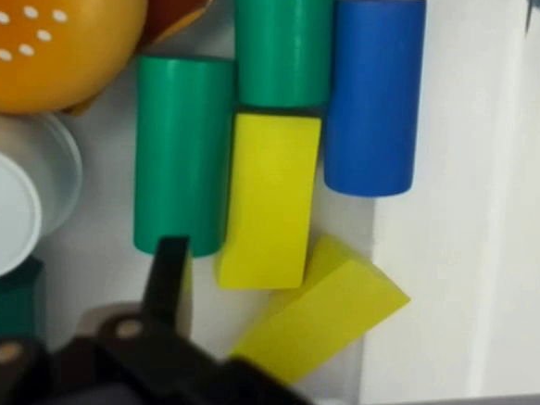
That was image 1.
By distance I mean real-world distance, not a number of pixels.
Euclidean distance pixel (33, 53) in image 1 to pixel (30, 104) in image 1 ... 16 mm
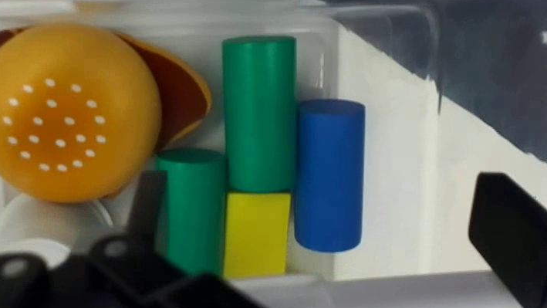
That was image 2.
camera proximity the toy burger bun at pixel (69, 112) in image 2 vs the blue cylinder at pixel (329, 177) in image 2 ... The toy burger bun
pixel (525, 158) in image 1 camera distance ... 253 mm
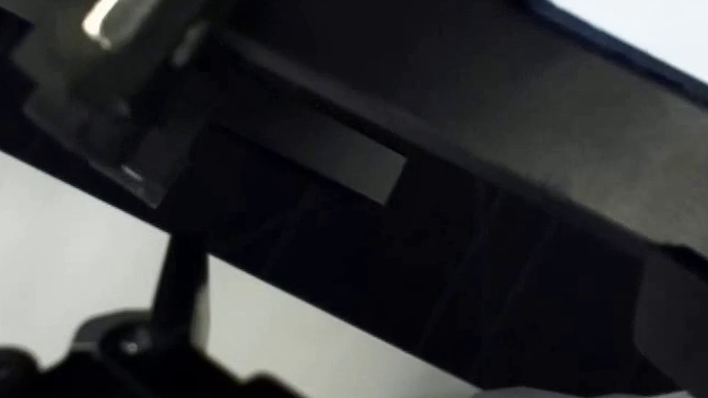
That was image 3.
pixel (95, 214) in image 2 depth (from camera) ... 224 mm
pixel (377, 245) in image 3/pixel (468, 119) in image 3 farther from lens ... Pixel (377, 245) in image 3
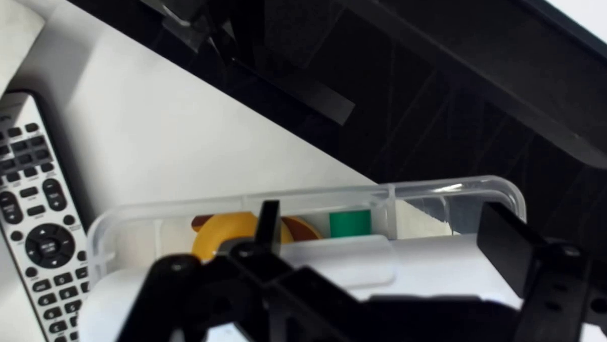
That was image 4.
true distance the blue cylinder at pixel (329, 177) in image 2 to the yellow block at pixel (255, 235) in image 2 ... 40 mm
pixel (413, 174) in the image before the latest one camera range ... 1000 mm
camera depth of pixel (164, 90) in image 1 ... 194 mm
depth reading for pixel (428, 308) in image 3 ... 1004 mm
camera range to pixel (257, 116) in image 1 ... 208 mm
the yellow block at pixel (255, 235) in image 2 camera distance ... 243 mm
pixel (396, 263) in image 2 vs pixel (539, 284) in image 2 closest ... Pixel (539, 284) in image 2
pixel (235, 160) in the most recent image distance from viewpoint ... 268 mm
